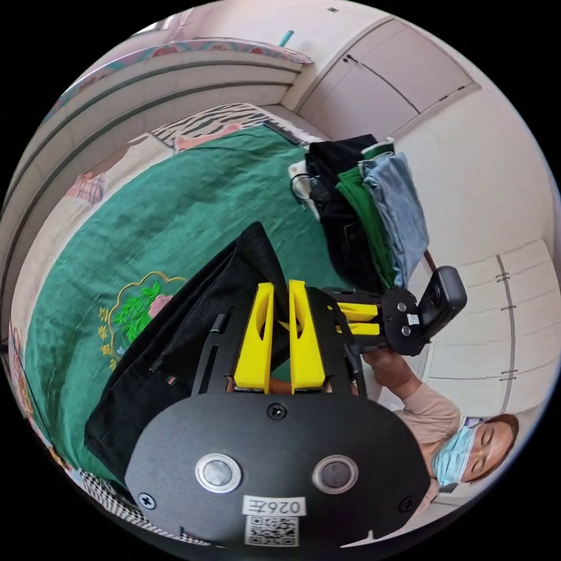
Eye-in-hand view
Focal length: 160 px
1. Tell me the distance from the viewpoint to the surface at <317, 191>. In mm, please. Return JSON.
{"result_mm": 515}
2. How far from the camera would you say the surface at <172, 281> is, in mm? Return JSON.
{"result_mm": 371}
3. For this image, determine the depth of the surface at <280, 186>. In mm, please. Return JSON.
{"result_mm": 573}
